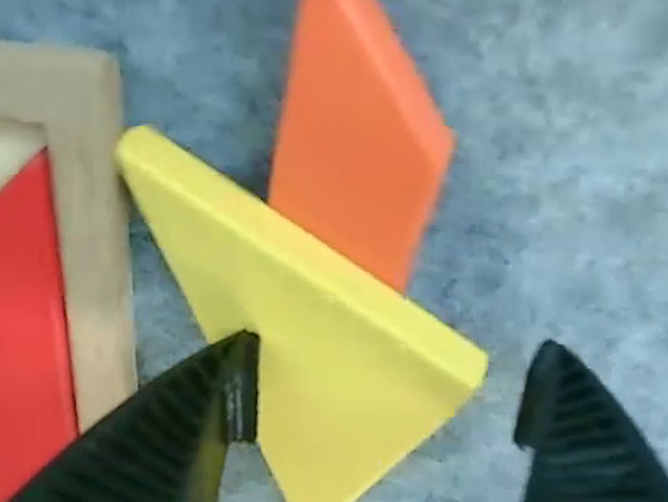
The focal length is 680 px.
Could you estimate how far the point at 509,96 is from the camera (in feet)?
0.357

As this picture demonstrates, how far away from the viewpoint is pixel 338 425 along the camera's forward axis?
124mm

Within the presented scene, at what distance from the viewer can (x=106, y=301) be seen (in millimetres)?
117

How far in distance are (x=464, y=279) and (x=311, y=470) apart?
1.89 inches

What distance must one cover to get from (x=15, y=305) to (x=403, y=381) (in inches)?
2.64

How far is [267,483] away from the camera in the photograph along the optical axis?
14.8 centimetres

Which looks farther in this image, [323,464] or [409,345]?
[323,464]

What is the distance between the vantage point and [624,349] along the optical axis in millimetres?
132

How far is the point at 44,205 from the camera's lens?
0.354 feet

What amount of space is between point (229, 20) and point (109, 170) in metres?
0.030

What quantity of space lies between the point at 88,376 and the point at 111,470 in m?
0.039

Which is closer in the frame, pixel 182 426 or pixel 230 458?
pixel 182 426

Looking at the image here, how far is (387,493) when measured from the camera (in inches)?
5.90

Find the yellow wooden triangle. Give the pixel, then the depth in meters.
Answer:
[300, 299], 0.110 meters

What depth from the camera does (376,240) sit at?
0.358ft

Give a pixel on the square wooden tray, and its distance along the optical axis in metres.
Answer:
(96, 208), 0.108 metres

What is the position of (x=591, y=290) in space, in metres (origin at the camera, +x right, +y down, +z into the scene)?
(0.046, 0.007, 0.126)

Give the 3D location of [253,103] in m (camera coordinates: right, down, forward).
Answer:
(-0.013, -0.024, 0.109)

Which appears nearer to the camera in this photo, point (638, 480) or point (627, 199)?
point (638, 480)
